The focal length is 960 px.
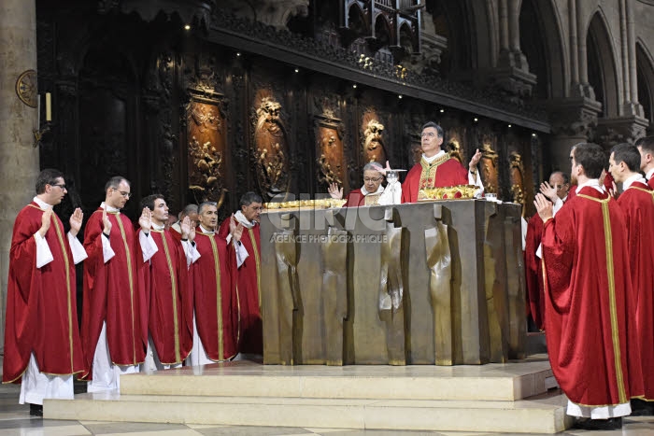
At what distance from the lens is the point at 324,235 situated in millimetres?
6938

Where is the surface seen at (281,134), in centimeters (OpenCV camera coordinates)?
(-66, -122, 1413)

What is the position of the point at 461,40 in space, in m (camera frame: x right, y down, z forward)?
(3.13, -4.15, 22.53)

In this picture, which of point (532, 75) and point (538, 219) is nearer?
point (538, 219)

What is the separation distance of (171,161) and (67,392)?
488 centimetres

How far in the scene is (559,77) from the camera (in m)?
24.6

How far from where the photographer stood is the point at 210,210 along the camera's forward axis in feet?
30.6

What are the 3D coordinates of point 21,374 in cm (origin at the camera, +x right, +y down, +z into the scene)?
(-232, 119, 730)

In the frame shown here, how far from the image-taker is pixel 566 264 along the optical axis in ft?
18.9

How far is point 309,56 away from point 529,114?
938cm

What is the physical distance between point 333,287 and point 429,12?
15939 mm

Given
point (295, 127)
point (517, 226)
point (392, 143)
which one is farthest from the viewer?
point (392, 143)

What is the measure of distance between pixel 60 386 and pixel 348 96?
9.48 metres

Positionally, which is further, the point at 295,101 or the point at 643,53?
the point at 643,53

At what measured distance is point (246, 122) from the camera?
13.4 metres

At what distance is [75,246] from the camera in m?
7.75

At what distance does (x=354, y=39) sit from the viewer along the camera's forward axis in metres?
16.5

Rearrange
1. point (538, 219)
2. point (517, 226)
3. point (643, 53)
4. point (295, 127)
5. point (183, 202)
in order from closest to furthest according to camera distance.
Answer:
1. point (517, 226)
2. point (538, 219)
3. point (183, 202)
4. point (295, 127)
5. point (643, 53)

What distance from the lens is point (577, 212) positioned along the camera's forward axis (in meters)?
5.77

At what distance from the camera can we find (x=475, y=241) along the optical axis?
6457mm

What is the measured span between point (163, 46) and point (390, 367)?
6.62 metres

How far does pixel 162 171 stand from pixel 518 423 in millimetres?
7172
